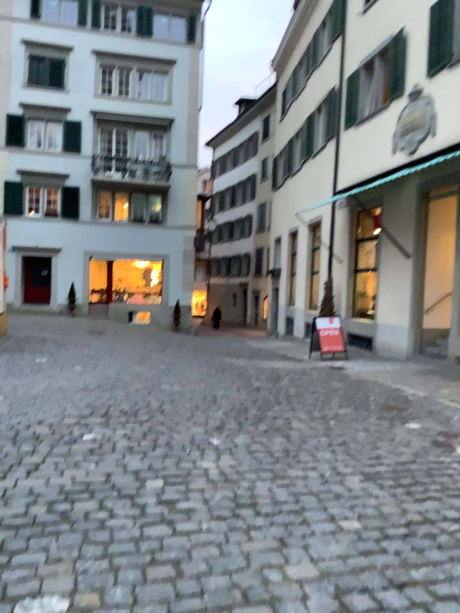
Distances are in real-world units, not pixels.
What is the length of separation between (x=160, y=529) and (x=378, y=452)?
244 centimetres

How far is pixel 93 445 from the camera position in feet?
13.8

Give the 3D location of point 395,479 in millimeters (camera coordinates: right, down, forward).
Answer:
(1258, 1356, 3836)

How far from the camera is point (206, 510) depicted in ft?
10.1

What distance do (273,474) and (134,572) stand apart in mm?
1662

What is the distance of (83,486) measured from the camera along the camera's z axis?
3334 millimetres

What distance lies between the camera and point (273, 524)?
2.93 metres

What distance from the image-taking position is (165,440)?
4484 mm

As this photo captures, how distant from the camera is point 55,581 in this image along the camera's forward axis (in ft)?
7.32

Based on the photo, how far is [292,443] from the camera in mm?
4715

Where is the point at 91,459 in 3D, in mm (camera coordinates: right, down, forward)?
(-1047, 1215, 3848)

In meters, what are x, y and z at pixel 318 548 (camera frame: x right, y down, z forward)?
(0.47, 1.31, 2.67)

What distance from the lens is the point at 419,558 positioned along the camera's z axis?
8.63 feet

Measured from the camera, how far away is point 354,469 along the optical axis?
4039mm
